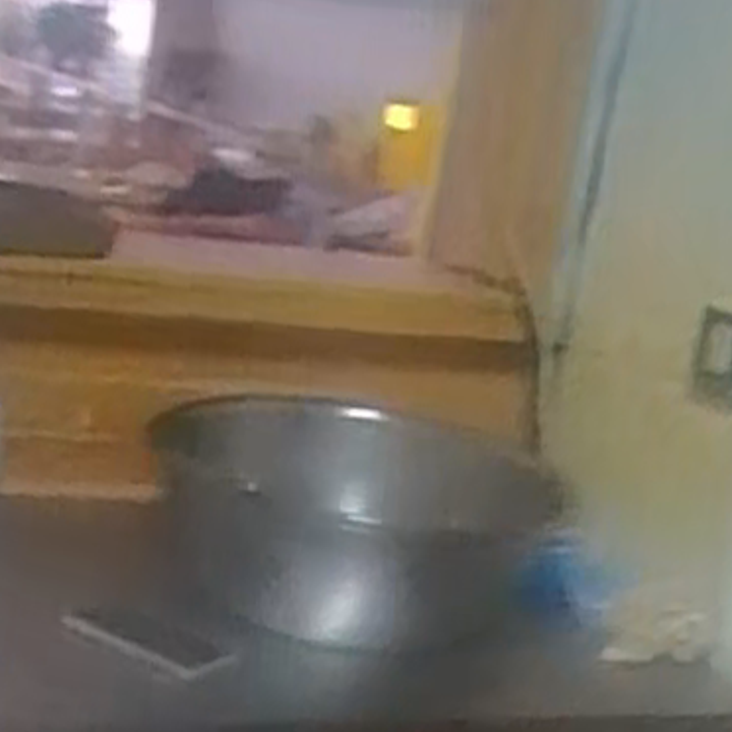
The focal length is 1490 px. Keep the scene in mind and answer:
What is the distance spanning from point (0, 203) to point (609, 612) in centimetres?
116.5

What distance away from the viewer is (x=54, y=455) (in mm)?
1817

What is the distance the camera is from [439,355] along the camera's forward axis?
2111 millimetres

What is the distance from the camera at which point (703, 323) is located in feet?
5.859

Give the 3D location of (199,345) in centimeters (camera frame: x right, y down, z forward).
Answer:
(-20.4, -2.5, 182.7)

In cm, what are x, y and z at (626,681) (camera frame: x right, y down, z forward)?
(30.1, 36.6, 173.8)

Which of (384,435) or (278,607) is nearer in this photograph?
(278,607)

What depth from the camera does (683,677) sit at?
1731 mm

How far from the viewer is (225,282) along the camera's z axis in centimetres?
184.2

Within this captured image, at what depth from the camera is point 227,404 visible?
1.856 meters

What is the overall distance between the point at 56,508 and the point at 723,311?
0.835 m

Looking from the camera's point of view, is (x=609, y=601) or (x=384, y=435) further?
(x=384, y=435)

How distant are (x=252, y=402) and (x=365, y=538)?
0.305 meters

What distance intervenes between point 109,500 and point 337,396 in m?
0.323

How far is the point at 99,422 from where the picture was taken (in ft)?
5.897

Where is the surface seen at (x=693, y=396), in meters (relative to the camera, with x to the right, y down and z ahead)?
(0.388, 0.038, 1.818)

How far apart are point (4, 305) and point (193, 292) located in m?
0.232

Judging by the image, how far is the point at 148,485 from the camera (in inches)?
70.20

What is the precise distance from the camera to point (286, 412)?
6.128ft

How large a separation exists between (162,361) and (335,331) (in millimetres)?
234
